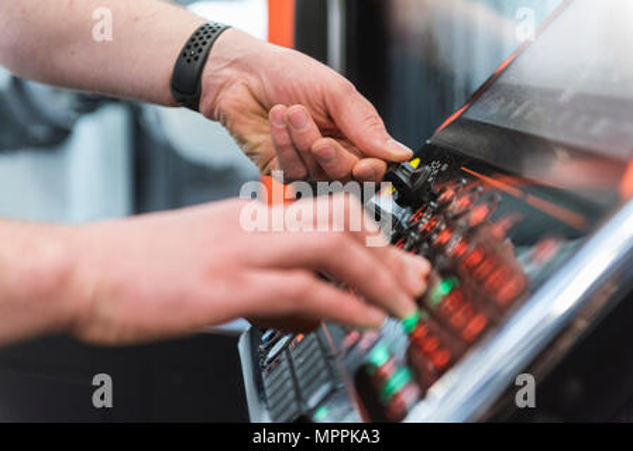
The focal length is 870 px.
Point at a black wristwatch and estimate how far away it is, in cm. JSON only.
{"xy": [193, 65], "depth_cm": 61.7}
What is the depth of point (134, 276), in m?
0.295
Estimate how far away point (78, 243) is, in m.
0.300
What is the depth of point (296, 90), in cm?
60.0
